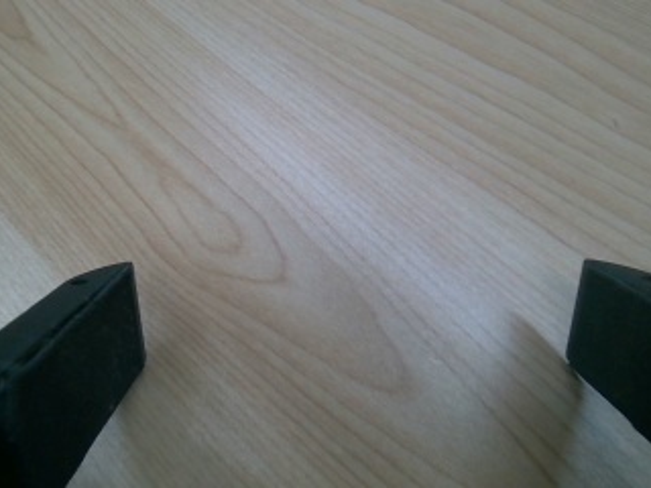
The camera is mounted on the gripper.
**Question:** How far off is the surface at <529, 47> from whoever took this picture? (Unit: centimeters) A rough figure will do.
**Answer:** around 15 cm

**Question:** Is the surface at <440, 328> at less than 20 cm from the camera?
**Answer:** yes

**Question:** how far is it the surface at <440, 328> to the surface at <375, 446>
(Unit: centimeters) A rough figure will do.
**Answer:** around 3 cm

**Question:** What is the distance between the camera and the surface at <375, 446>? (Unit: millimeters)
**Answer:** around 90 mm

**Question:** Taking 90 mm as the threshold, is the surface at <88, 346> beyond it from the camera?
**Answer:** no

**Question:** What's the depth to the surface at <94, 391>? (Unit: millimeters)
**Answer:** around 66 mm

